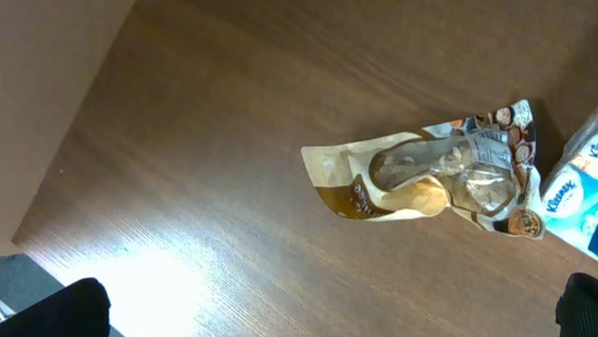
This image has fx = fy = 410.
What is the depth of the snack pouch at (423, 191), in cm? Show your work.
Real size ~ 17.9 cm
Endpoints: (333, 210), (534, 168)
Apparent size = sqrt((534 - 333)**2 + (210 - 168)**2) = 205 px
Depth = focal length * real size / apparent size = 410 * 17.9 / 205 = 35.8 cm
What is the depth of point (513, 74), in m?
0.405
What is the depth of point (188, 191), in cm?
48.2
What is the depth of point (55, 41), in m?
0.478
